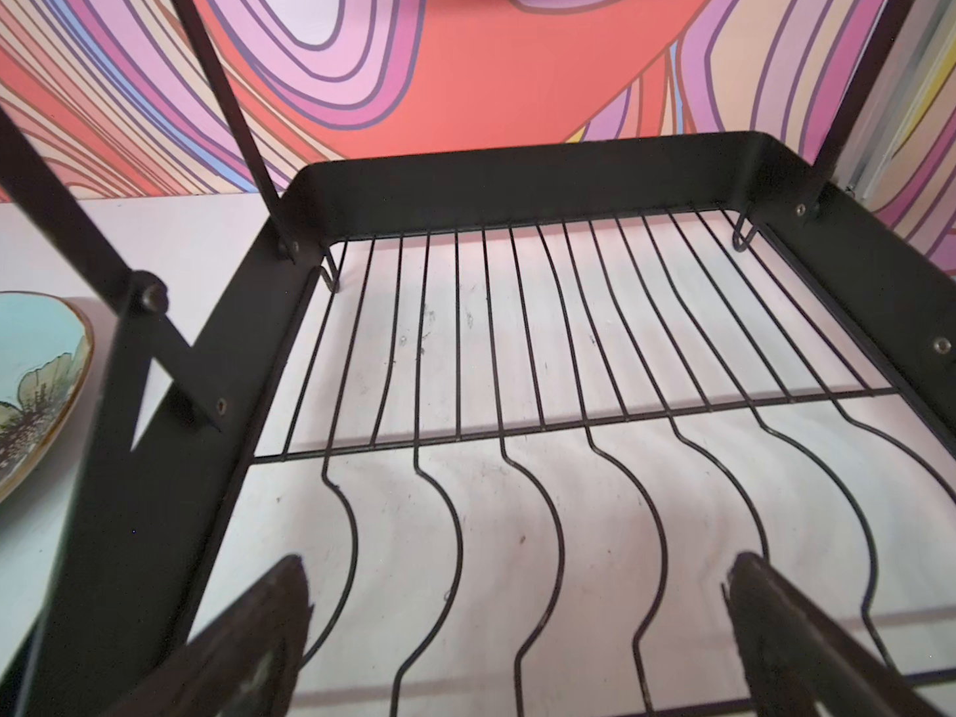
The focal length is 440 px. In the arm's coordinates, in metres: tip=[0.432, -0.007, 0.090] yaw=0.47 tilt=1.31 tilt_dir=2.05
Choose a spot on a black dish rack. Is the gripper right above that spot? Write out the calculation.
Black dish rack: at (521, 172)
Spot straight below the gripper: (533, 666)
Offset right in the picture ≈ -0.005 m
Offset up in the picture ≈ 0.218 m
Picture right, in the arm's axes = (cos(yaw), sin(yaw)) = (cos(0.47), sin(0.47)) = (0.892, 0.453)
Picture up, in the arm's axes = (-sin(yaw), cos(yaw)) = (-0.453, 0.892)
Move = offset right · picture right + offset up · picture up = -0.005 · (0.892, 0.453) + 0.218 · (-0.453, 0.892) = (-0.103, 0.192) m
Target = tip + move = (0.432, -0.007) + (-0.103, 0.192) = (0.329, 0.185) m
Length of the move = √((-0.103)² + 0.192²) = 0.218 m
Lined up (within 0.02 m)? 0.218 ≥ 0.02, so no
